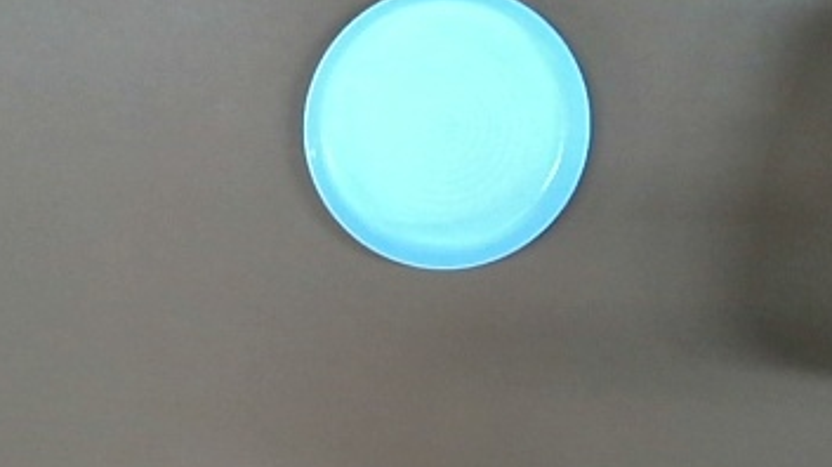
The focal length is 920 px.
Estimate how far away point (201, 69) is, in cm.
61.8
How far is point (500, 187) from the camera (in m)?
0.611
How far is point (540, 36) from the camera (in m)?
0.585
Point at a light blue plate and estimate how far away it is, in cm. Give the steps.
Position in the image: (446, 116)
Edges: (305, 126), (590, 126)
Size in the image = 590 − 305 = 285 px
Real size ≈ 18.6 cm
Depth = focal length × real size / size in the image = 920 × 18.6 / 285 = 60.0 cm
